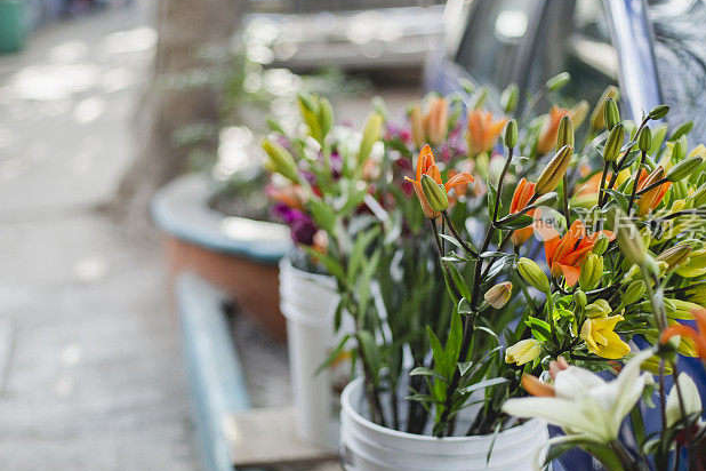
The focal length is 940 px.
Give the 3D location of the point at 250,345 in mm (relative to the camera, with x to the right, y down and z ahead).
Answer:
(-434, 468, 3973)

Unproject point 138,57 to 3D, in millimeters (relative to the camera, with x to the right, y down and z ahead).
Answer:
(-2970, -2463, 12882)

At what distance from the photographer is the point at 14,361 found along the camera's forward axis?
13.1 feet

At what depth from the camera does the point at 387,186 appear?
205cm

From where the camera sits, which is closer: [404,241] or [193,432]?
[404,241]

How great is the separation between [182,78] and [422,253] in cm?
273

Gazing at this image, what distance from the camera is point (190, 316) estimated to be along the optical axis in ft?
12.4

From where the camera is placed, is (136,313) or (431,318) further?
(136,313)

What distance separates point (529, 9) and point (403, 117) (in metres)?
0.99

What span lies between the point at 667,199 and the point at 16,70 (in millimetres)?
11086

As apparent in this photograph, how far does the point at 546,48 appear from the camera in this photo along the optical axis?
3227 millimetres

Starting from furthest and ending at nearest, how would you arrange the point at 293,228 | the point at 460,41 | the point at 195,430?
the point at 460,41 > the point at 195,430 > the point at 293,228

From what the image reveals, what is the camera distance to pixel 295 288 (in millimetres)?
2780

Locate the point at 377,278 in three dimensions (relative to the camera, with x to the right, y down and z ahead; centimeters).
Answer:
(5, 9, 205)

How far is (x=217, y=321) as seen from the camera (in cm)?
371

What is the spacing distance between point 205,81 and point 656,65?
255 cm

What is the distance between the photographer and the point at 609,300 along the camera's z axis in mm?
1420

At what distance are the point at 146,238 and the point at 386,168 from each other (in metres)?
3.65

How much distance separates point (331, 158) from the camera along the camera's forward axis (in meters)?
2.42

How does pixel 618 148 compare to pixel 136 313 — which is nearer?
pixel 618 148

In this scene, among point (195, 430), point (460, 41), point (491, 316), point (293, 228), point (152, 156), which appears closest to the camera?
point (491, 316)

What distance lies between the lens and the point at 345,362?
3008 mm

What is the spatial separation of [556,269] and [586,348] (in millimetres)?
141
